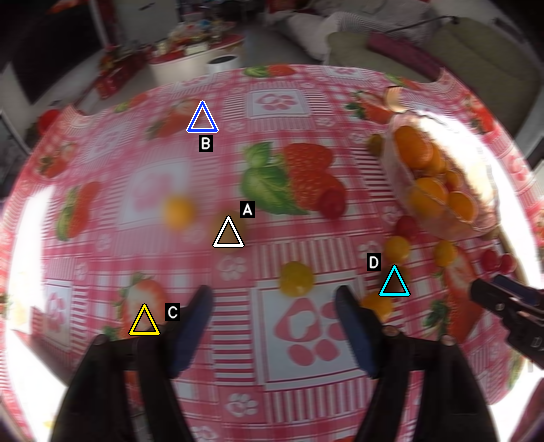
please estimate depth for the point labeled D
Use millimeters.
~110 millimeters

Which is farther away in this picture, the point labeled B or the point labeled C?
the point labeled B

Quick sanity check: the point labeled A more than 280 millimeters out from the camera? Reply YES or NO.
NO

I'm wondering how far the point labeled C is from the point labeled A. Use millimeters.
~89 millimeters

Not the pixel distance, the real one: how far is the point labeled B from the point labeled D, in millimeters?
~253 millimeters

